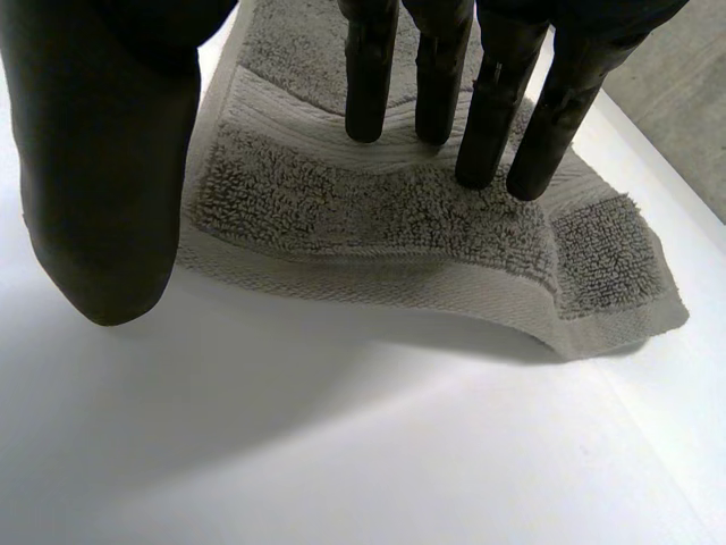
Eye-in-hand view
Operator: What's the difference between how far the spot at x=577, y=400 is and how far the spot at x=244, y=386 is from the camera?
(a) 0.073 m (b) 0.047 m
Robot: (b)
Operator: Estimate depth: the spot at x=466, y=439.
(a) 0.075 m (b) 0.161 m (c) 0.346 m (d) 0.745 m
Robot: (b)
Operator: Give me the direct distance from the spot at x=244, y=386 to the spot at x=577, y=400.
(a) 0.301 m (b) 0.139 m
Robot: (b)
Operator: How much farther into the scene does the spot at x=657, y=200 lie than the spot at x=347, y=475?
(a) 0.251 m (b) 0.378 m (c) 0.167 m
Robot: (b)
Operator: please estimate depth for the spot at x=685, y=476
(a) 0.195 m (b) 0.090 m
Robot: (a)
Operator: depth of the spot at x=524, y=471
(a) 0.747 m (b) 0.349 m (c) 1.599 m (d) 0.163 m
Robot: (d)
